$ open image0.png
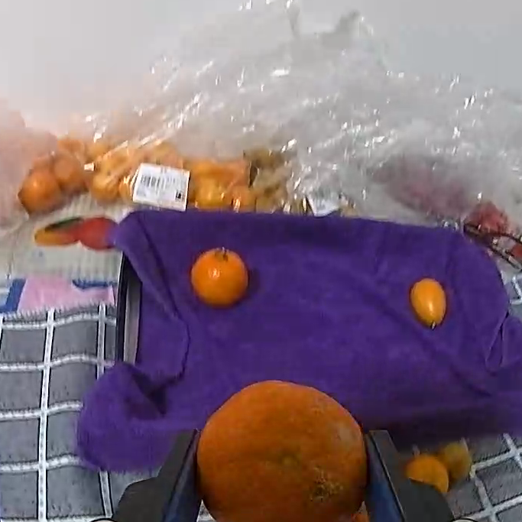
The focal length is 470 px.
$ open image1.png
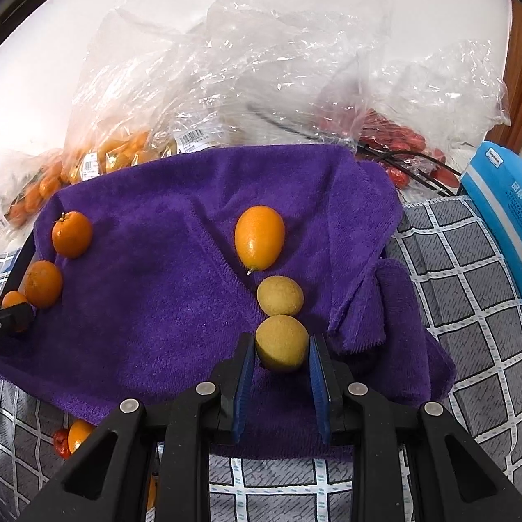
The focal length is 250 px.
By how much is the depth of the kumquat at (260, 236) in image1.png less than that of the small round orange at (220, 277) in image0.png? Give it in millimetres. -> 198 millimeters
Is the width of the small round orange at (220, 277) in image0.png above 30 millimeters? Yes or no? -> yes
